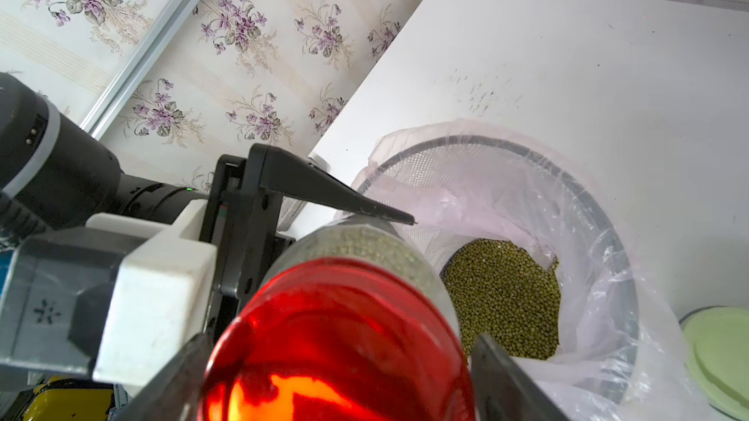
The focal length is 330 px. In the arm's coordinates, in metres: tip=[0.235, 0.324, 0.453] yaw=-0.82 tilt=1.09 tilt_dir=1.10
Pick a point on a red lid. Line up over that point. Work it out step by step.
Red lid: pixel (287, 373)
Where the gripper would land: (530, 368)
Offset right in the image: about 0.002 m
Offset up in the image: about -0.006 m
Image right, in the arm's axes = (cos(yaw), sin(yaw)) = (cos(-0.82), sin(-0.82)) = (0.682, -0.731)
Image up, in the arm's axes = (-sin(yaw), cos(yaw)) = (0.731, 0.682)
Move = offset right * image right + offset up * image up = 0.002 * (0.682, -0.731) + (-0.006) * (0.731, 0.682) = (-0.003, -0.006) m
New position = tip + move = (0.235, 0.324) + (-0.003, -0.006) = (0.232, 0.318) m
Distance to move = sqrt((-0.003)^2 + (-0.006)^2) = 0.007 m
Lined up before the move (within 0.02 m)? 0.007 < 0.02, so yes
